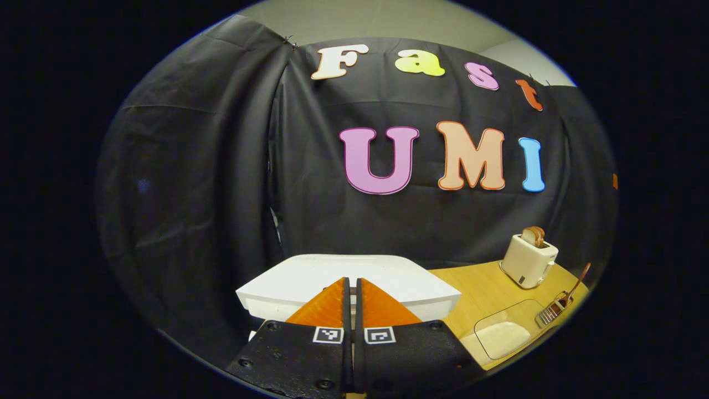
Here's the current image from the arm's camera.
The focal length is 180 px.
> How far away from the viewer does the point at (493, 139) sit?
53.7 cm
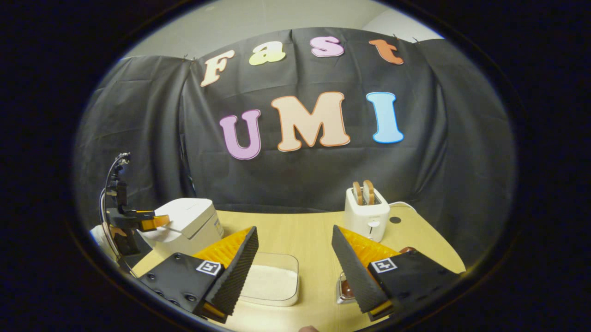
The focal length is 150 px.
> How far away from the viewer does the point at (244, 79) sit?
67.2 cm
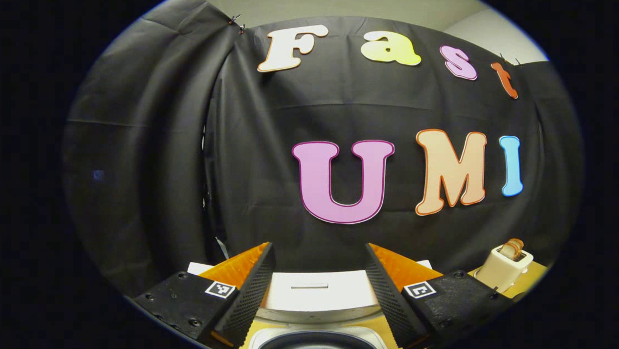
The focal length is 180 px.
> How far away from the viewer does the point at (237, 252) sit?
52.9 cm
